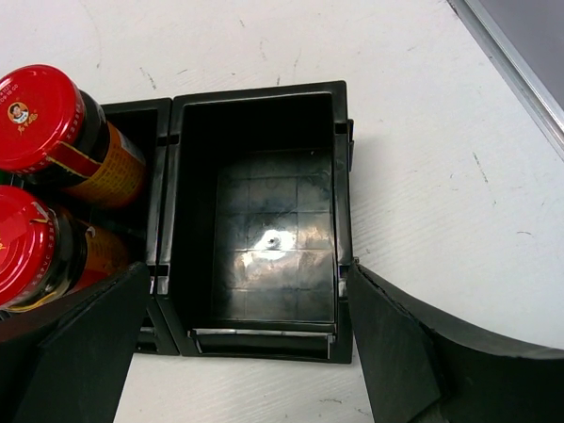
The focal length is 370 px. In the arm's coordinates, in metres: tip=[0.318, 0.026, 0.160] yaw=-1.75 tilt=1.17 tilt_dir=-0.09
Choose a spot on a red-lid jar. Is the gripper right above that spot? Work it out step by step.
Red-lid jar: pixel (41, 131)
Spot straight below the gripper: (293, 303)
Offset right in the image ≈ -0.117 m
Offset up in the image ≈ 0.081 m
Image right, in the arm's axes = (cos(yaw), sin(yaw)) = (cos(-1.75), sin(-1.75)) = (-0.178, -0.984)
Image up, in the arm's axes = (-sin(yaw), cos(yaw)) = (0.984, -0.178)
Move = offset right × image right + offset up × image up = -0.117 × (-0.178, -0.984) + 0.081 × (0.984, -0.178) = (0.101, 0.101) m
Goal = tip + move = (0.318, 0.026) + (0.101, 0.101) = (0.419, 0.127) m
Distance to move = √(0.101² + 0.101²) = 0.143 m
Lined up (within 0.02 m)? 0.143 ≥ 0.02, so no
